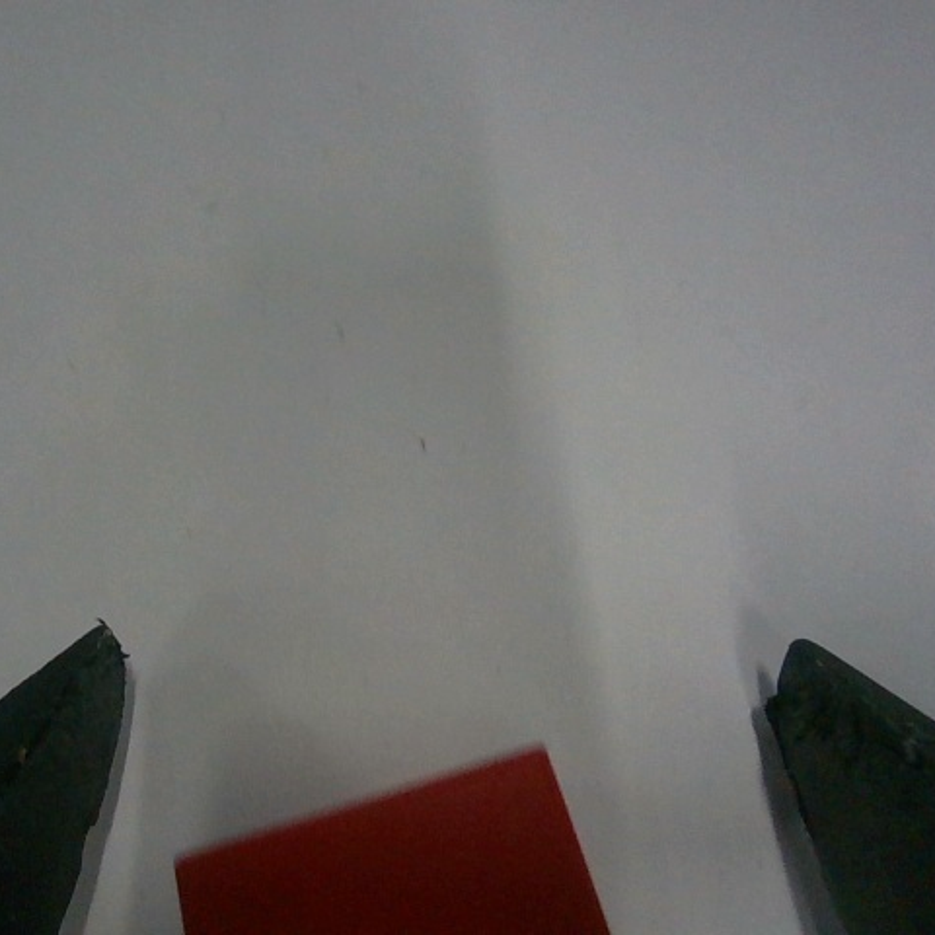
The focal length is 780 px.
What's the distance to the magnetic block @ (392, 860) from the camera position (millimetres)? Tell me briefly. The magnetic block @ (392, 860) has a depth from the camera of 76 mm.
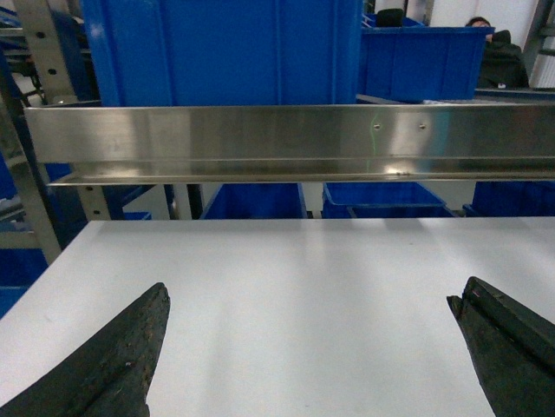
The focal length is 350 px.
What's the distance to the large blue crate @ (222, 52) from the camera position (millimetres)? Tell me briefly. The large blue crate @ (222, 52) has a depth from the camera of 412 mm.
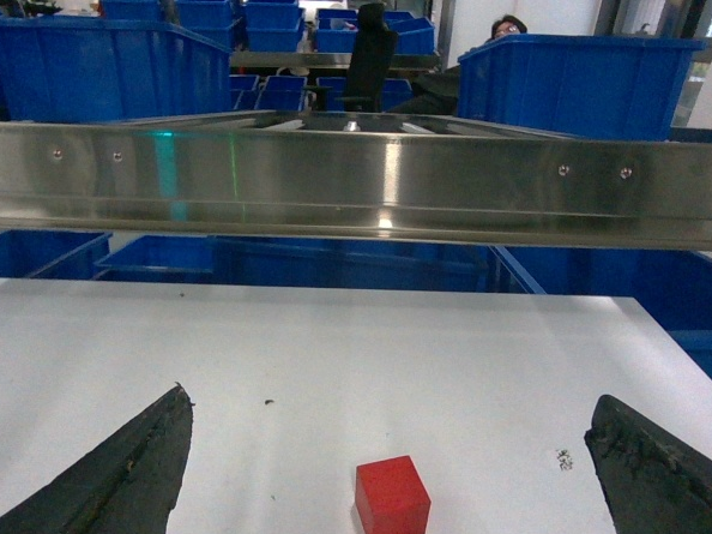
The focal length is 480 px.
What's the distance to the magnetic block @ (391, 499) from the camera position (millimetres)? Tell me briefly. The magnetic block @ (391, 499) has a depth from the camera of 272 mm.
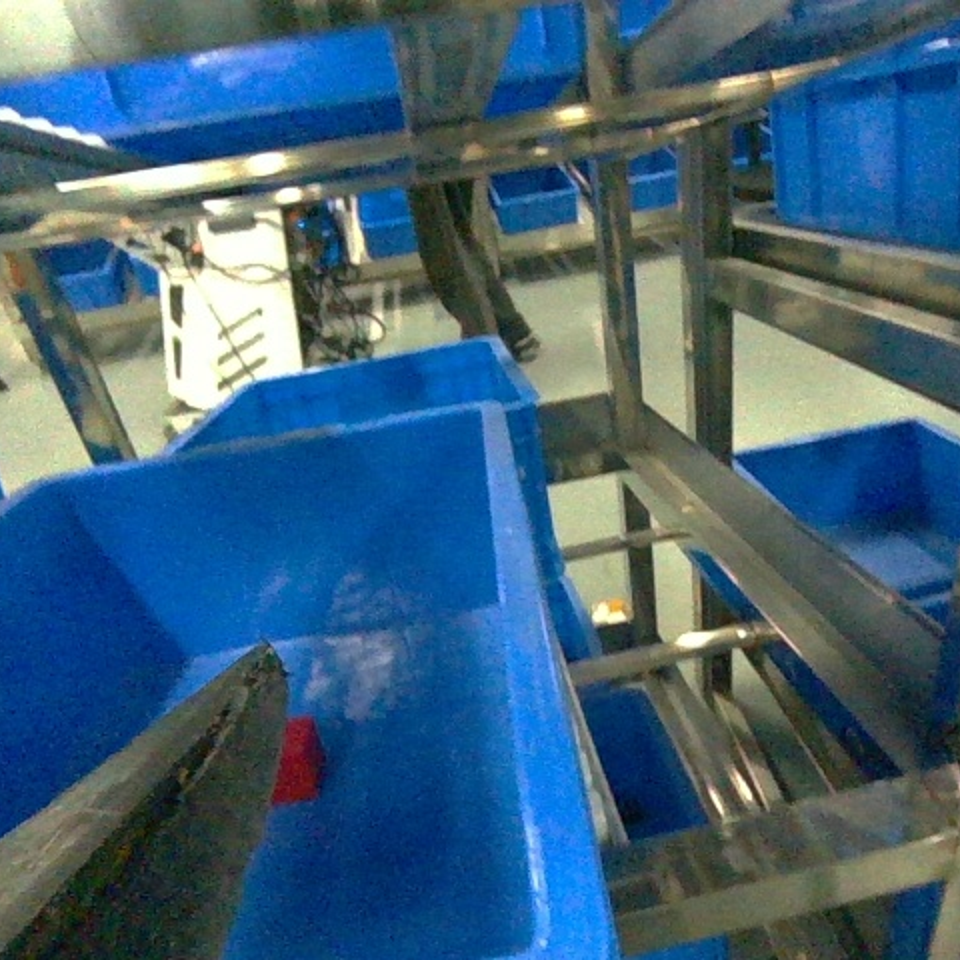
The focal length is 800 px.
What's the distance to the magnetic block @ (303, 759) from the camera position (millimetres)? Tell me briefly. The magnetic block @ (303, 759) has a depth from the camera of 468 mm.
